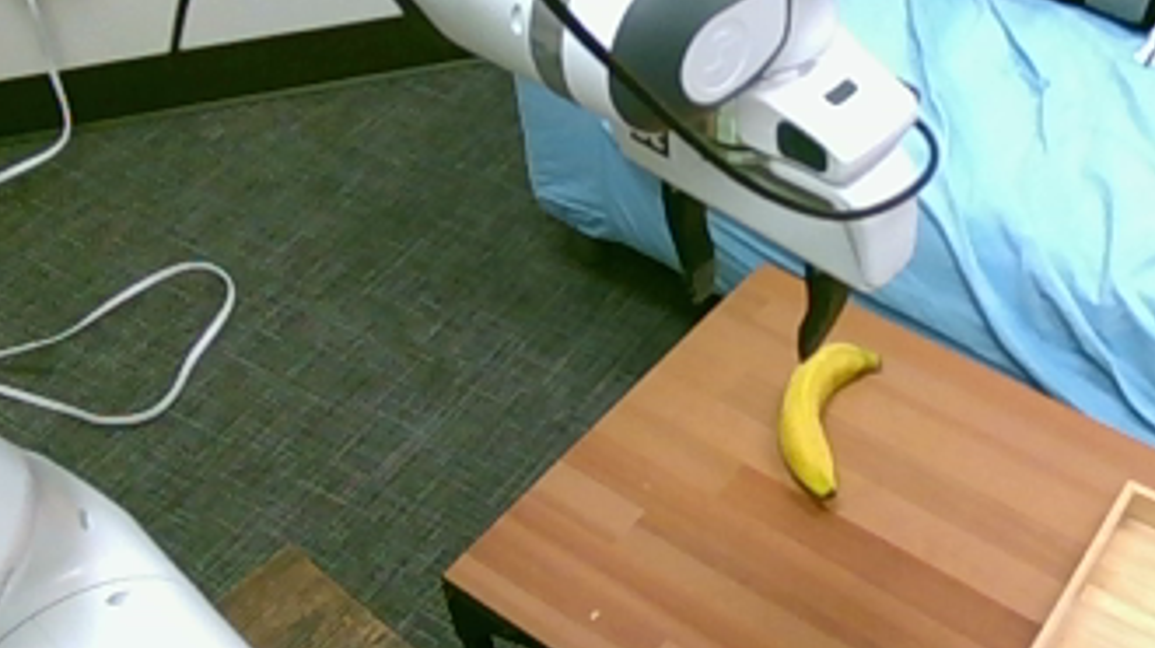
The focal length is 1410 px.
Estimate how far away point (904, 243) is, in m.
0.77
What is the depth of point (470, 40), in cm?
67.7
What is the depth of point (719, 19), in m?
0.61
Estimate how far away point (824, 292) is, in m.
0.82
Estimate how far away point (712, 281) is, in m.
0.91
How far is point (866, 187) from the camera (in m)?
0.73
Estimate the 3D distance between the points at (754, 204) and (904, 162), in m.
0.10
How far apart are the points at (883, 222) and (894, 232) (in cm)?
1.5
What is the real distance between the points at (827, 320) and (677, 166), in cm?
13.0
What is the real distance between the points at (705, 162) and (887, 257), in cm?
12.7
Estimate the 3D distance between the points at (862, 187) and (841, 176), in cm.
1.2
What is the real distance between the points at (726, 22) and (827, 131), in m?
0.11
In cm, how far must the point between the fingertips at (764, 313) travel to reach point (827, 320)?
5.8
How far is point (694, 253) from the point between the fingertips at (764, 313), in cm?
5.9
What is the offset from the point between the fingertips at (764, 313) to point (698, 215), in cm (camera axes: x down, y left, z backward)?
-5.9, 4.2, 3.5
